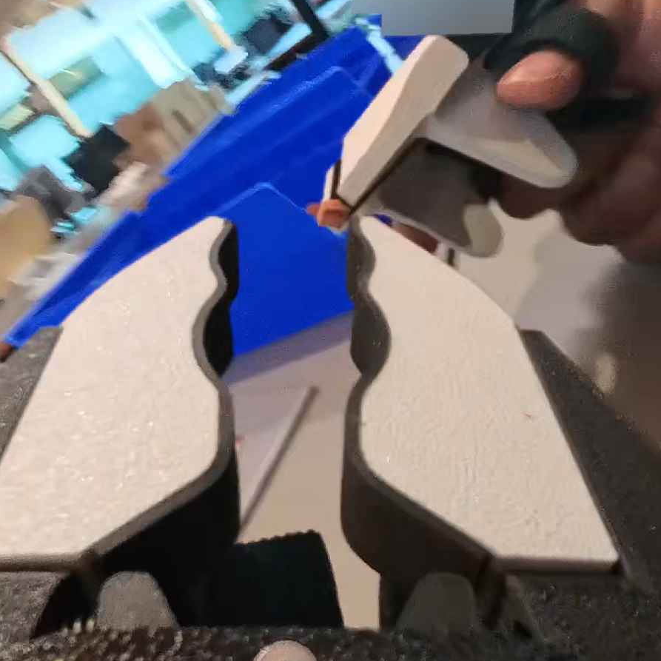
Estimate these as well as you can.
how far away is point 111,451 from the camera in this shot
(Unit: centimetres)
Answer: approximately 7.3 centimetres
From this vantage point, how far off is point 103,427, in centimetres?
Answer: approximately 7.6 centimetres
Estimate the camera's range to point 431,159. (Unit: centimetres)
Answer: approximately 21.1 centimetres
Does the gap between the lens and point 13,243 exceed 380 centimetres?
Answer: no
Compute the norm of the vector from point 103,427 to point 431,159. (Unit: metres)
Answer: approximately 0.167 metres
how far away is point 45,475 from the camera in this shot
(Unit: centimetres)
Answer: approximately 7.0 centimetres
